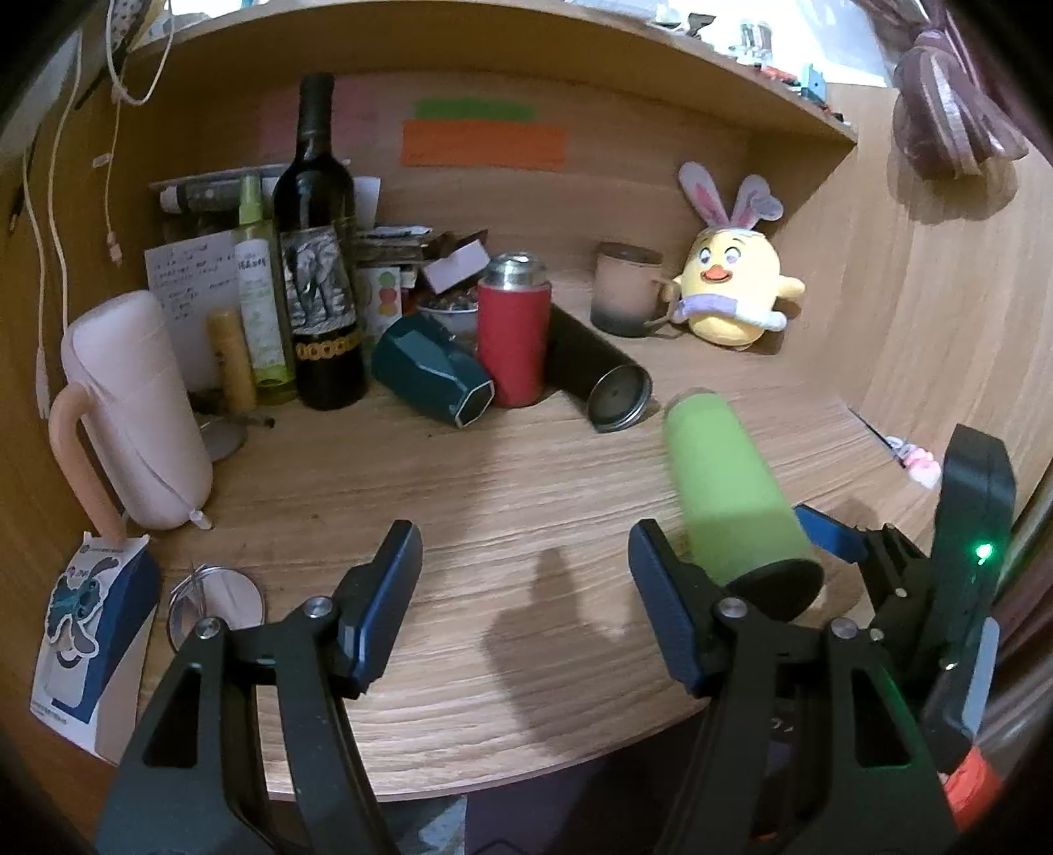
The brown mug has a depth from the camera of 48 cm.
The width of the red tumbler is 6 cm.
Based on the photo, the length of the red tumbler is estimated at 13 cm.
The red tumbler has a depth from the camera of 30 cm.
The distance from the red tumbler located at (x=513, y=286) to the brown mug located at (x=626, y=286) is 24 cm.
